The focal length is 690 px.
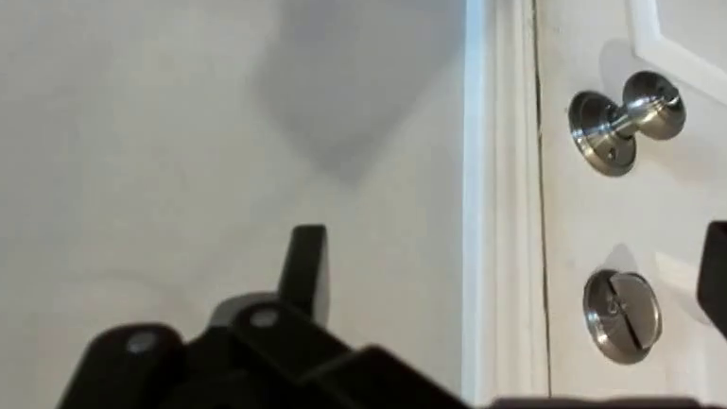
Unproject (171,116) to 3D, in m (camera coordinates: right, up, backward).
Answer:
(-0.091, 0.042, -0.332)

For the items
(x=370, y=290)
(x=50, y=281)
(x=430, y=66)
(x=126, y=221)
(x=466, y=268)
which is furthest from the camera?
(x=430, y=66)

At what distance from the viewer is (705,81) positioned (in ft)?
2.113

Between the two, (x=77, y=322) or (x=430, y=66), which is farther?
(x=430, y=66)

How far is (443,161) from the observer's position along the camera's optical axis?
0.414 m

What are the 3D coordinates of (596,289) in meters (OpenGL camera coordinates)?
(0.153, -0.056, -0.451)

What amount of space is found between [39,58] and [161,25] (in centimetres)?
6.1

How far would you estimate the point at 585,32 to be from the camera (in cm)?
56.5

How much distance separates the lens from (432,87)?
0.428 m

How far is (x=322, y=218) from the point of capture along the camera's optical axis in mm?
354

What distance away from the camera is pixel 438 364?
1.175 ft

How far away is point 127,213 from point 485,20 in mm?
285

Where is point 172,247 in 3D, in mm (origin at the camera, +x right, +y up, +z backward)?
(-84, -19, -310)

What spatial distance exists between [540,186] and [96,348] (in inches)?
15.25

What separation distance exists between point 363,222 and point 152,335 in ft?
0.850

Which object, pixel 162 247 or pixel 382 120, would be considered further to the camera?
pixel 382 120

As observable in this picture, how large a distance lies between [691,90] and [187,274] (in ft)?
1.674

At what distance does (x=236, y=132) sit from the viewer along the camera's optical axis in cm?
34.7

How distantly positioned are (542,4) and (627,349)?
27.4 centimetres

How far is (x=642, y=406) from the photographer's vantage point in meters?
0.097

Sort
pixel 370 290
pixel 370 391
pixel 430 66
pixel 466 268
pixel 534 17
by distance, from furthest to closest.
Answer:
pixel 534 17
pixel 430 66
pixel 466 268
pixel 370 290
pixel 370 391

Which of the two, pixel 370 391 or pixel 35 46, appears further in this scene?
pixel 35 46

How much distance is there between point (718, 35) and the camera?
0.690m
